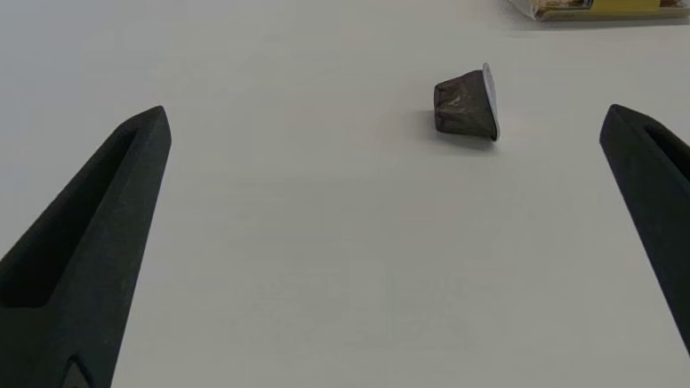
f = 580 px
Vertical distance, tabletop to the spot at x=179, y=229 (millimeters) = 0
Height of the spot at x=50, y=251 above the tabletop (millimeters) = 109
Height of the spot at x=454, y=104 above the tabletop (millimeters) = 17
